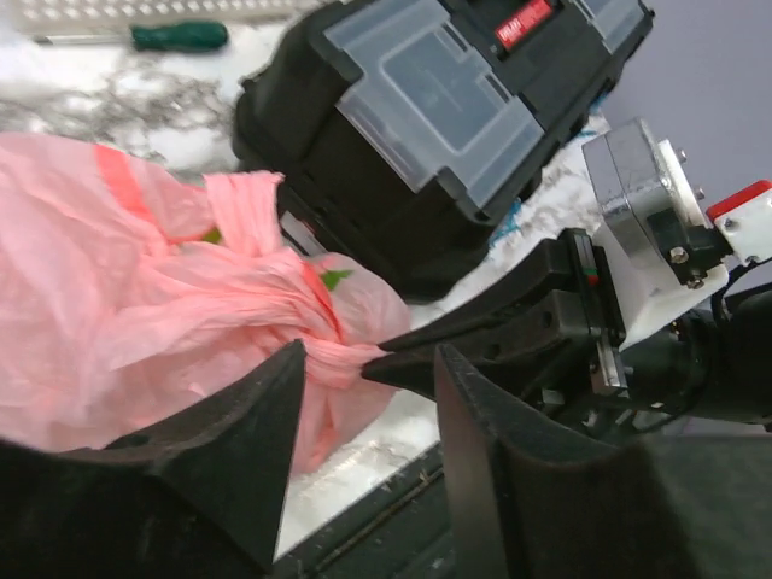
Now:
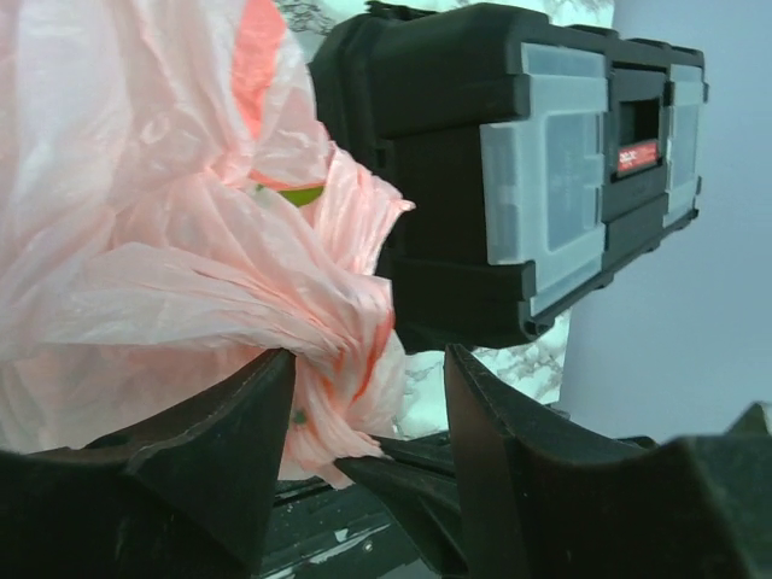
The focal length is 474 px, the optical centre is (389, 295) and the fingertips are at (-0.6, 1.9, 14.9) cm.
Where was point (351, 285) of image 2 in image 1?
[263, 263]
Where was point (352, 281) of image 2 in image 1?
[263, 260]
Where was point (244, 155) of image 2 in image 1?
[153, 236]
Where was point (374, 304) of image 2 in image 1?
[286, 265]
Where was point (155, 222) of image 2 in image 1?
[134, 301]
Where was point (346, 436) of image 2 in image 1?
[347, 352]
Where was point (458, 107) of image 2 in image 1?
[317, 105]
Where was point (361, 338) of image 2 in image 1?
[297, 289]
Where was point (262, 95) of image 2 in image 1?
[141, 199]
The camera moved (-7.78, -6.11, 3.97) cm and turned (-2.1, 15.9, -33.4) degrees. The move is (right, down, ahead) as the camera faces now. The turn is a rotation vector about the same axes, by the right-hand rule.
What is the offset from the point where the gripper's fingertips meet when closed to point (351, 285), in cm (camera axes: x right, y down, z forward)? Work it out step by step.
In image 1: (263, 263)
Lens distortion: small
Corrected for the turn = (263, 263) rotated by (2.1, -15.9, 33.4) degrees = (164, 130)
Shift in x = 164 - 351 = -187 px
Pixels from centre = 164 - 389 = -225 px
Depth = (focal length × move right - pixels from centre × move ahead) / shift = (474 × (-7.78) - (-225) × 3.97) / (-187) = (-3687.72 - (-893.25)) / (-187) = -2794.47 / (-187) = 14.9 cm
Right of the camera = (x - centre x) × depth / focal length = (351 - 389) × 14.9 / 474 = -1.2 cm
Down from the camera = (y - centre y) × depth / focal length = (285 - 295) × 14.9 / 474 = -0.3 cm
From the fingertips = (right, down, depth) - fingertips = (-1.2, -0.3, 14.9) - (-0.6, 1.9, 14.9) = (-0.6, -2.2, 0.0) cm
Is that point where the fingertips would close? no
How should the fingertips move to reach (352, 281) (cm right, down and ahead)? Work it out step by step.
In image 1: (263, 260)
Lens distortion: small
Corrected for the turn = (263, 260) rotated by (2.1, -15.9, 33.4) degrees = (166, 127)
Shift in x = 166 - 352 = -186 px
Pixels from centre = 166 - 389 = -223 px
Depth = (focal length × move right - pixels from centre × move ahead) / shift = (474 × (-7.78) - (-223) × 3.97) / (-186) = (-3687.72 - (-885.31)) / (-186) = -2802.41 / (-186) = 15.1 cm
Right of the camera = (x - centre x) × depth / focal length = (352 - 389) × 15.1 / 474 = -1.2 cm
Down from the camera = (y - centre y) × depth / focal length = (281 - 295) × 15.1 / 474 = -0.4 cm
From the fingertips = (right, down, depth) - fingertips = (-1.2, -0.4, 15.1) - (-0.6, 1.9, 14.9) = (-0.6, -2.3, 0.2) cm
Is that point where the fingertips would close? no
